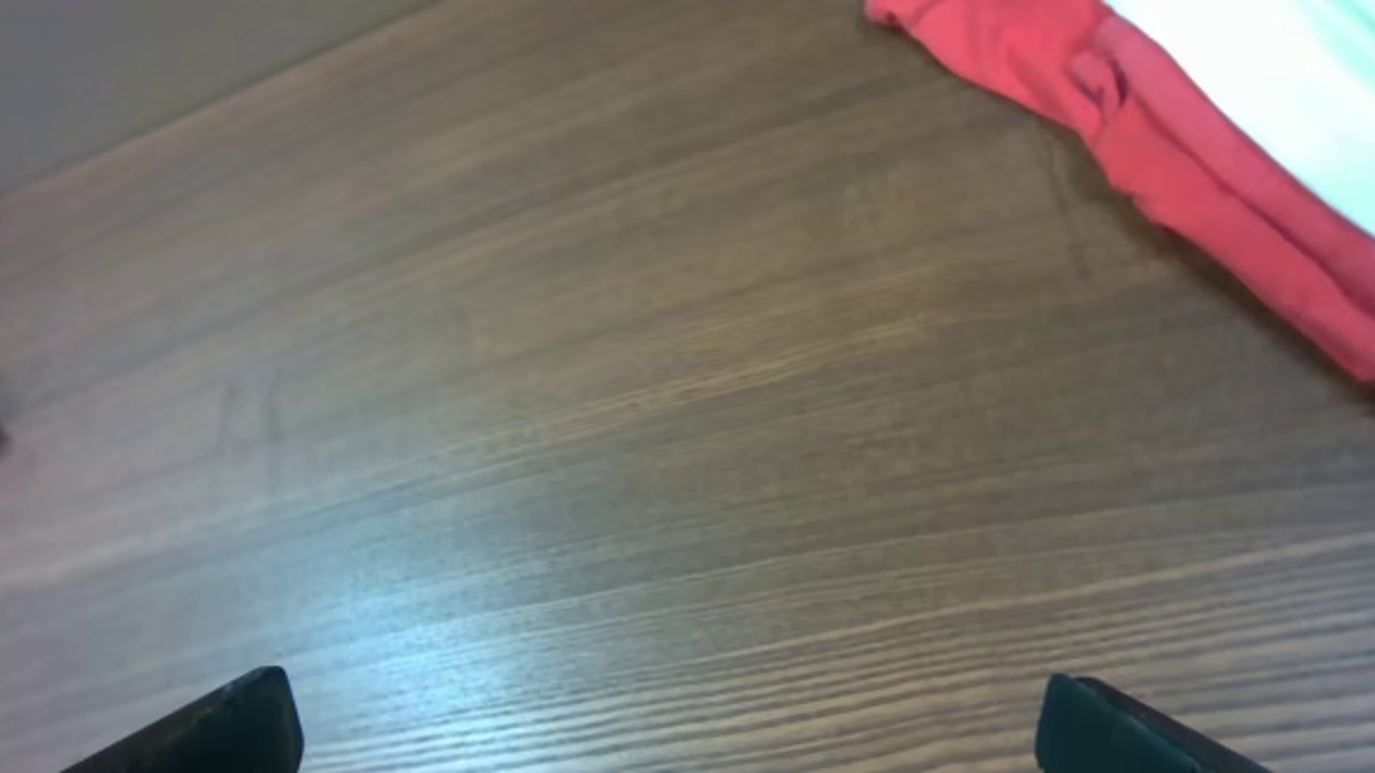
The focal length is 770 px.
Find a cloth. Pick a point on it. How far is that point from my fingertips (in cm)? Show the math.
Where the fingertips would meet: at (683, 709), depth ≈ 9.5 cm
Cloth: at (1055, 51), depth ≈ 36.7 cm
Forward = object depth - fingertip depth = 36.7 - 9.5 = 27.2 cm
Right of the fingertips ≈ 17.8 cm
Down from the fingertips ≈ -21.5 cm
Straight-line distance = sqrt(forward^2 + right^2 + down^2) = sqrt(27.2^2 + 17.8^2 + (-21.5)^2) = 39.0 cm
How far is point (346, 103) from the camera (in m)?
0.56
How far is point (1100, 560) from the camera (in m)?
0.29
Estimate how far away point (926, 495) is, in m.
0.32
